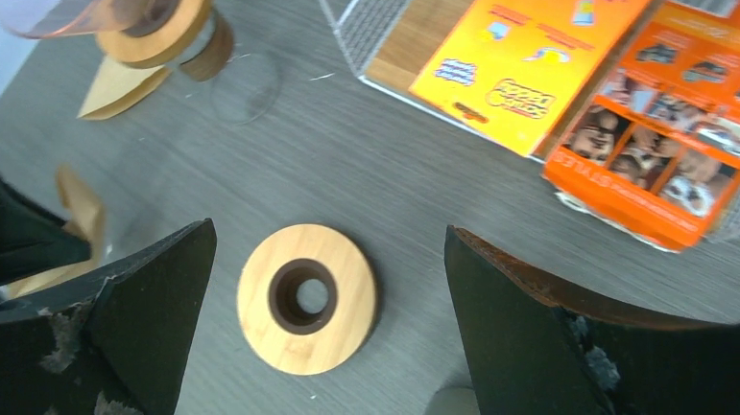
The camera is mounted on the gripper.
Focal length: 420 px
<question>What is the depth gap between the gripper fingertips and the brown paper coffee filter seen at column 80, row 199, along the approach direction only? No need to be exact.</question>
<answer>5 inches</answer>
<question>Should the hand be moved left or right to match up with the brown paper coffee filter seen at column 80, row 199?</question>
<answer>left</answer>
